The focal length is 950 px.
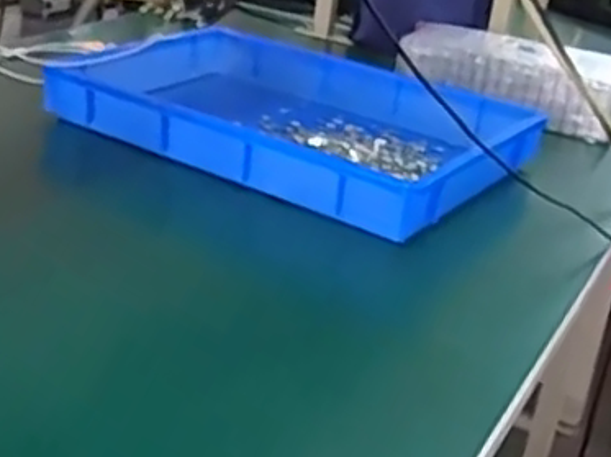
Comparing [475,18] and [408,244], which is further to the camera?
[475,18]

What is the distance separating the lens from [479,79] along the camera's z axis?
135.0cm

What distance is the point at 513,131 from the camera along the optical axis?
114.8 cm

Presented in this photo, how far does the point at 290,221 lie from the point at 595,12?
4.544 ft

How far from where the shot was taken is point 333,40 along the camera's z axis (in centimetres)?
166.8

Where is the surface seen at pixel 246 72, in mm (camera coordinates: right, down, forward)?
(-86, -226, 1368)

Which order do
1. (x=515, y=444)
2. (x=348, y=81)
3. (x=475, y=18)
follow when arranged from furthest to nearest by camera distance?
(x=515, y=444) > (x=475, y=18) > (x=348, y=81)

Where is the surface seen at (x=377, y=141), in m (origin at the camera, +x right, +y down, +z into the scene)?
(0.091, -0.110, 1.199)

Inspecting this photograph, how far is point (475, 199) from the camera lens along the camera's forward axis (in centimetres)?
107.9

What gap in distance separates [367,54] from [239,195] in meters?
0.66

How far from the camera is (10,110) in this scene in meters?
1.42

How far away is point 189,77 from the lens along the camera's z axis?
54.06 inches

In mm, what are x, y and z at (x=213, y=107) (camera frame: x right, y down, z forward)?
(-133, -176, 1365)

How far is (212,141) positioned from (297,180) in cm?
11.5

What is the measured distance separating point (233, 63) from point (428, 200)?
1.680 ft

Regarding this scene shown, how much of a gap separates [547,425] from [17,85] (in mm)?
1086

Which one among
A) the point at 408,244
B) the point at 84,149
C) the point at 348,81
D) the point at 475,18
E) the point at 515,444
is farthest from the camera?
the point at 515,444

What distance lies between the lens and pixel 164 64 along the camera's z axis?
135.5cm

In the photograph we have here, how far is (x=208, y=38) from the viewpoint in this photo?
4.521ft

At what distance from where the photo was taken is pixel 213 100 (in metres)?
1.37

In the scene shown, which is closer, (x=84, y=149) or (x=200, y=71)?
(x=84, y=149)

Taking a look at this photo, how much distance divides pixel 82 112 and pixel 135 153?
8.6cm

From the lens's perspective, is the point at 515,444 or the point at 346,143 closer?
the point at 346,143
